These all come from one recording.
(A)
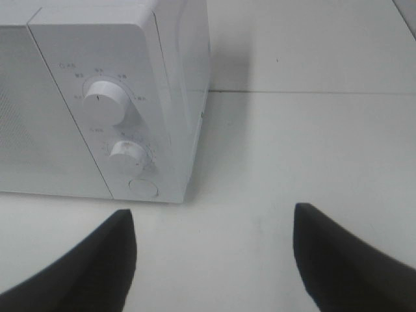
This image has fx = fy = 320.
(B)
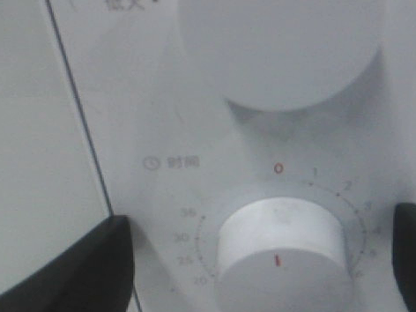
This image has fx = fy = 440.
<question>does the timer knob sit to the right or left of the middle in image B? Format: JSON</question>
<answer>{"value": "right"}</answer>
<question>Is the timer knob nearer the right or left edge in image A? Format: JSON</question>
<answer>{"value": "left"}</answer>
